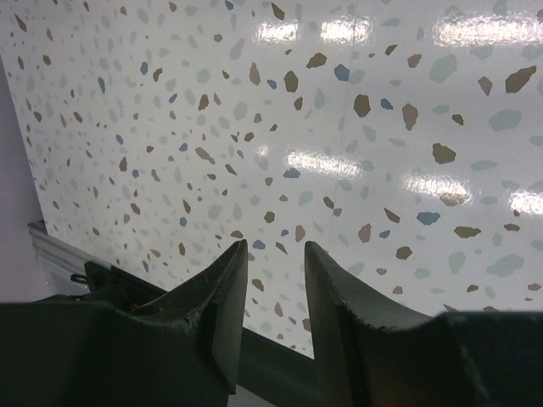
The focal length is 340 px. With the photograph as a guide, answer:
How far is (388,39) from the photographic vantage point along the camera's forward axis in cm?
26.0

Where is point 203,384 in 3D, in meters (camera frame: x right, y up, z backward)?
(-0.015, -0.036, -0.068)

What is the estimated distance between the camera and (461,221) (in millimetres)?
278

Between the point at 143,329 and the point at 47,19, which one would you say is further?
the point at 47,19

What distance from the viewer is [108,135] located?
1.542 feet

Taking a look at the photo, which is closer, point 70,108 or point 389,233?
point 389,233

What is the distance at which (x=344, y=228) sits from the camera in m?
0.33

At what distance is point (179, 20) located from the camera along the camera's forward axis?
0.35 metres

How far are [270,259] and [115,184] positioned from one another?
27.4 cm

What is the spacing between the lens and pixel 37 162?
23.50 inches

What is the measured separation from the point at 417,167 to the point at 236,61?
0.20 metres

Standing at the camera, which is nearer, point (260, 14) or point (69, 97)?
point (260, 14)

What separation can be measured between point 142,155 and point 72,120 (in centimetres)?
15.3

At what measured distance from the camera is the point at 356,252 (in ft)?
1.10

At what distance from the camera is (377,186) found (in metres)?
0.30

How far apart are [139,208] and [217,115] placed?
21.1cm

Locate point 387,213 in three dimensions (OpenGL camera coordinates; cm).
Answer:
(10.0, -0.4, -30.7)

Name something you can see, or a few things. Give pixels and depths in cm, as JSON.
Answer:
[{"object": "table", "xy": [356, 127], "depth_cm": 29.5}]
